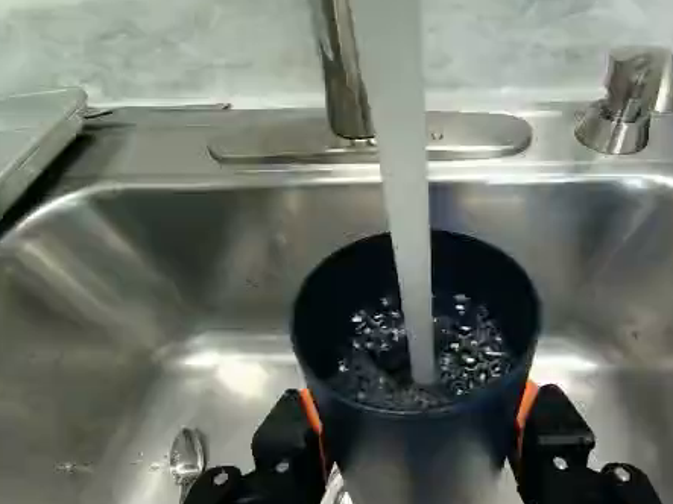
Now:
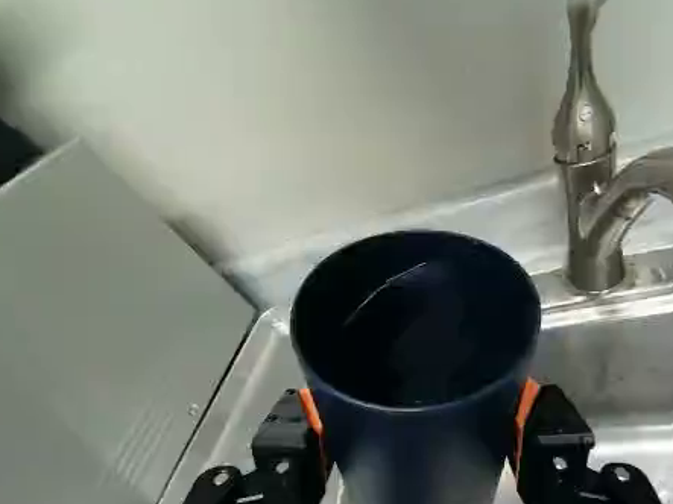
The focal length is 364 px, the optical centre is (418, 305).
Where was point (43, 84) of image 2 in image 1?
out of view
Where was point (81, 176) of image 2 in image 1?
out of view
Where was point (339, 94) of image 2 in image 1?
out of view
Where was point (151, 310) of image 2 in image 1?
out of view
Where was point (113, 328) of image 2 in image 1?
out of view
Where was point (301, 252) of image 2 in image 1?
out of view
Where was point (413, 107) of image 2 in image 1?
out of view
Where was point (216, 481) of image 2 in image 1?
on the gripper
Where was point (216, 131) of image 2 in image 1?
out of view
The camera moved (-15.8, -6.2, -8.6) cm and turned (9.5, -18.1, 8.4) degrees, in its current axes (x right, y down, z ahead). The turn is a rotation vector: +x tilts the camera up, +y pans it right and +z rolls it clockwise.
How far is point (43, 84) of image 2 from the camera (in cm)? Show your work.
Same point in image 1: out of view, so can't triangulate
Depth: about 41.1 cm
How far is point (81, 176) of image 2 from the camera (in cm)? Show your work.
Same point in image 1: out of view, so can't triangulate
Depth: about 37.7 cm
